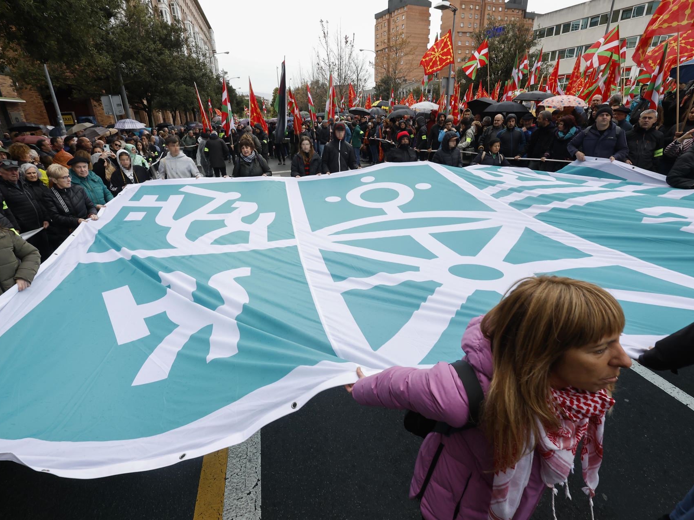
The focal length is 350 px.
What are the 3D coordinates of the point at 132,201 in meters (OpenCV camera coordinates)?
(-2.95, -0.81, 4.74)

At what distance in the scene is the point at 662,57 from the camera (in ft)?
25.3

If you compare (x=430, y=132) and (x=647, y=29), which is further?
(x=430, y=132)

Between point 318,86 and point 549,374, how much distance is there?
52.5 m

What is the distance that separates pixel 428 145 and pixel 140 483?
37.6 feet

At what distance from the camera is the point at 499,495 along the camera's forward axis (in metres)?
1.32

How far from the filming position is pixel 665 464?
262 cm

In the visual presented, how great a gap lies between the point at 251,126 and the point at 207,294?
12.8m

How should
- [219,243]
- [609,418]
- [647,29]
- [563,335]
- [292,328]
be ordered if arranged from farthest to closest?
1. [647,29]
2. [219,243]
3. [609,418]
4. [292,328]
5. [563,335]

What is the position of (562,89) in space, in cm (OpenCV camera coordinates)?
(1007, -803, 1712)

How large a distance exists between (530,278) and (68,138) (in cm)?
1353

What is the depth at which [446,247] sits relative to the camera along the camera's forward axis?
11.5ft

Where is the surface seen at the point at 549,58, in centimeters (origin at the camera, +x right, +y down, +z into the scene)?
(2873, -2879, 5192)

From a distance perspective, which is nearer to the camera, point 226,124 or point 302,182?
point 302,182

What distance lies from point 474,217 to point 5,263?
4.67 meters

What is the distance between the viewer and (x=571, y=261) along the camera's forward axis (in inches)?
125

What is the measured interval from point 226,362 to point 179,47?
36.4 meters

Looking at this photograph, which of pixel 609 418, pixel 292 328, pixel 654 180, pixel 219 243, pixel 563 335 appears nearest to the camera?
pixel 563 335

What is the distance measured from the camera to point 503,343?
1.22 meters

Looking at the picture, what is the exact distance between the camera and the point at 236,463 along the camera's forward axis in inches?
106

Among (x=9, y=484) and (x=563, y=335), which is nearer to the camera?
(x=563, y=335)

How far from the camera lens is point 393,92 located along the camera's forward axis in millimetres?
40199

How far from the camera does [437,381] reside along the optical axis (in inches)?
49.9
